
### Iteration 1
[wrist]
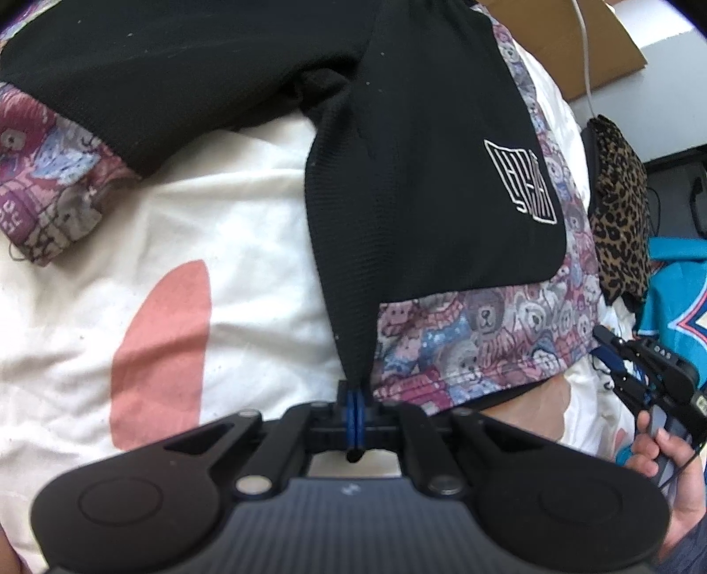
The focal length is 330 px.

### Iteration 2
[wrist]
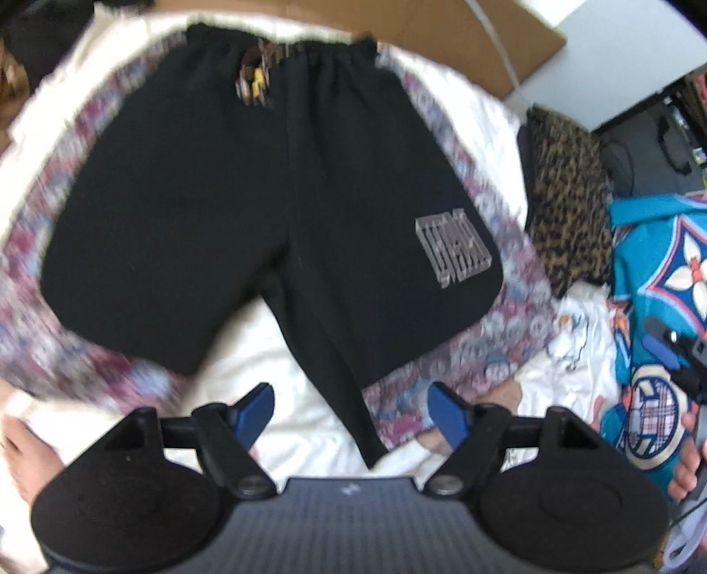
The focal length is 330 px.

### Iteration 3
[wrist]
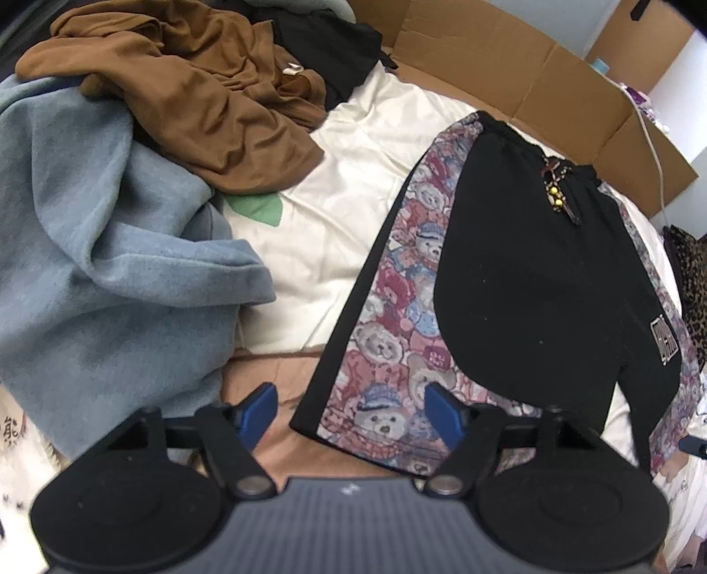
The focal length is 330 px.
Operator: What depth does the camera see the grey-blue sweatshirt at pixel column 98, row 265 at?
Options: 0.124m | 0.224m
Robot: 0.124m
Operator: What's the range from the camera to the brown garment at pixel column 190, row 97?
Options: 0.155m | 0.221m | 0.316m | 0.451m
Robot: 0.221m
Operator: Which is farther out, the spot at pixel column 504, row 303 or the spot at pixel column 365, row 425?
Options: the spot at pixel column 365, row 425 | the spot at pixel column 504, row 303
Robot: the spot at pixel column 504, row 303
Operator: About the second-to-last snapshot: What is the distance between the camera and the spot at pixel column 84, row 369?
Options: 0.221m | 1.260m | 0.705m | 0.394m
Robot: 0.221m
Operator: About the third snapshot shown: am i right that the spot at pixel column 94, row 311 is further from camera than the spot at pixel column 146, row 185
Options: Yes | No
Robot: No
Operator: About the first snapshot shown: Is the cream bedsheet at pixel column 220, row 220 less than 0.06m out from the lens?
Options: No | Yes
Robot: No
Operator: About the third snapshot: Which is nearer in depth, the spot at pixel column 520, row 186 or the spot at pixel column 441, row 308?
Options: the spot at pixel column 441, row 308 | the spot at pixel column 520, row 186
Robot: the spot at pixel column 441, row 308
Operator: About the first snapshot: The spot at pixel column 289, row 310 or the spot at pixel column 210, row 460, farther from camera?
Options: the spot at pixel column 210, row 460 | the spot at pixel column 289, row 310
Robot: the spot at pixel column 289, row 310
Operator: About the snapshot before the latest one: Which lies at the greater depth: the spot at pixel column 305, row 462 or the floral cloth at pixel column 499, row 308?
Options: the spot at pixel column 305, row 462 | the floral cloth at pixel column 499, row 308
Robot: the floral cloth at pixel column 499, row 308
